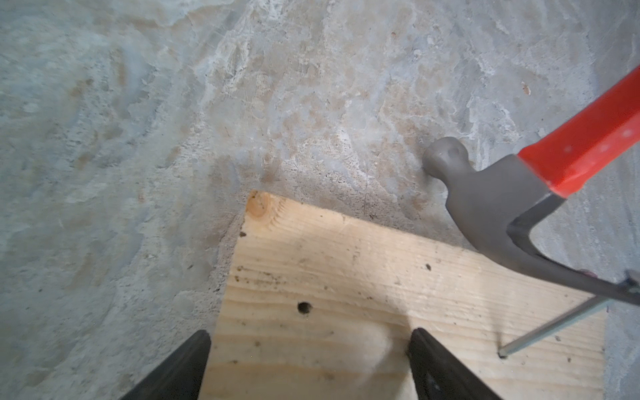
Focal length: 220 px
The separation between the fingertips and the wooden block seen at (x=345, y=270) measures 30 mm.
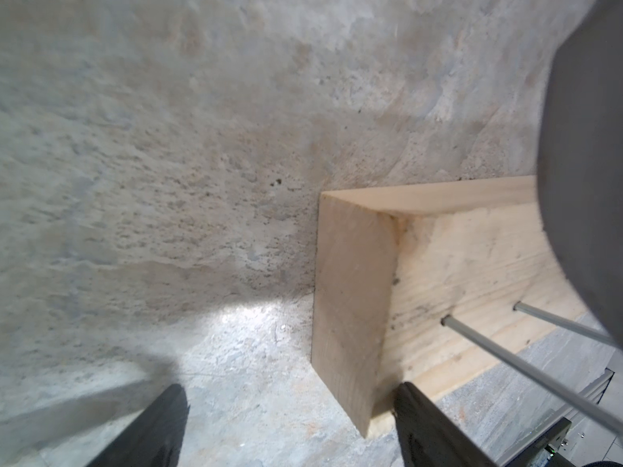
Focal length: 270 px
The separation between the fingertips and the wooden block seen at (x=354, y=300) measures 38 mm.
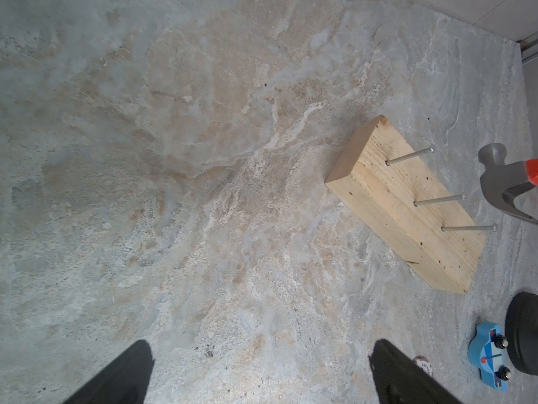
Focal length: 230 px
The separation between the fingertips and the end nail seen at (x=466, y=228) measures 289 mm.
